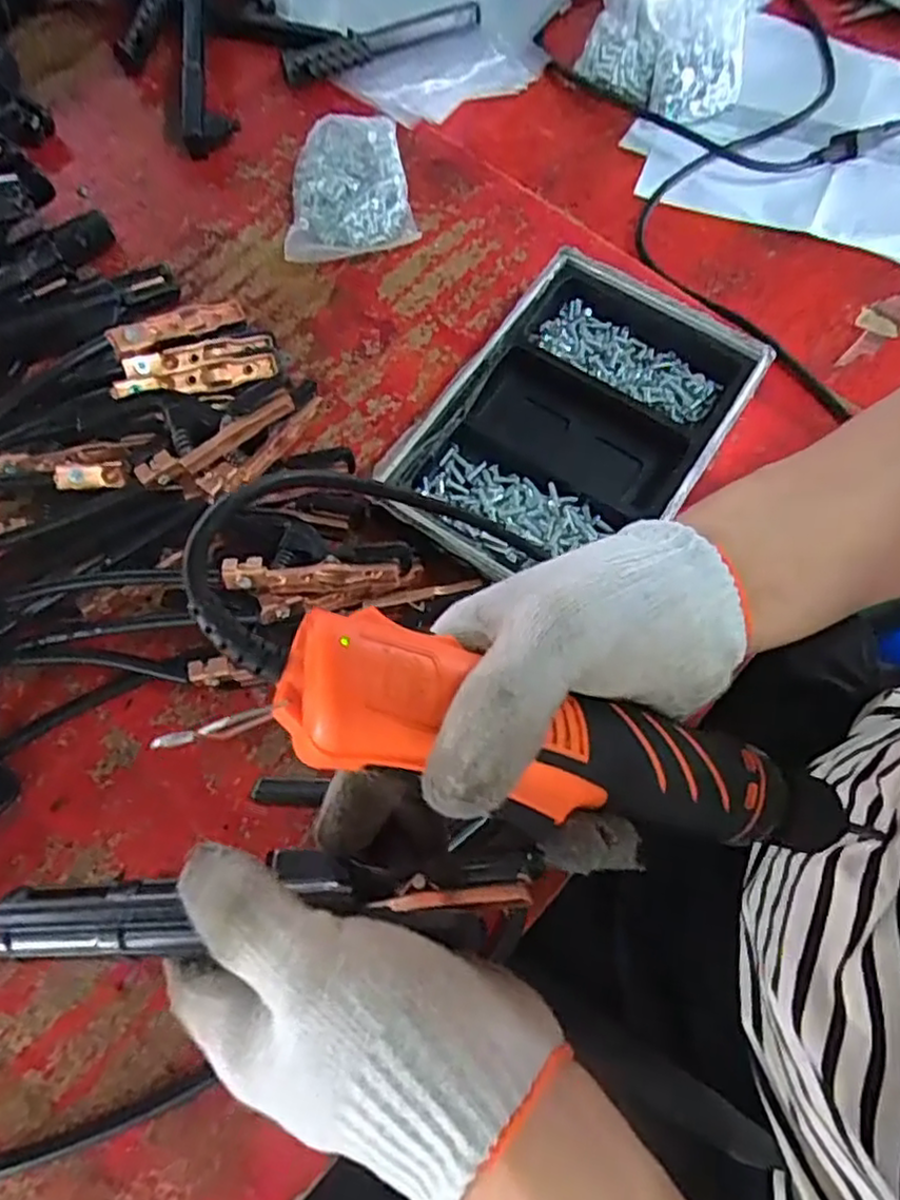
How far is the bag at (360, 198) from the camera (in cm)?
53.5
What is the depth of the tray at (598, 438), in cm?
45.1
